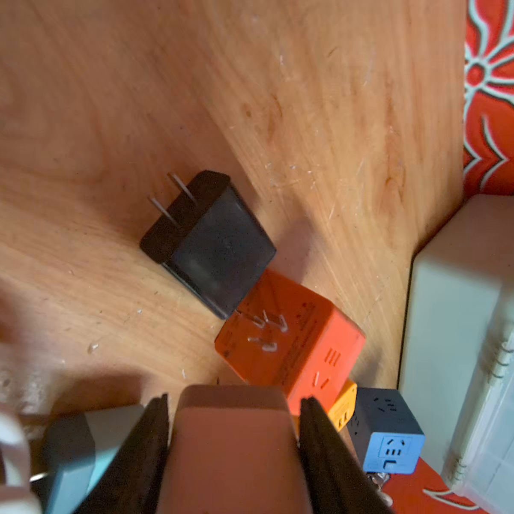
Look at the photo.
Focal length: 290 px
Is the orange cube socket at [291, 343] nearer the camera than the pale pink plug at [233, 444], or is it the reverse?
The pale pink plug
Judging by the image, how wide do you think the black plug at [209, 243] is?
0.058 meters
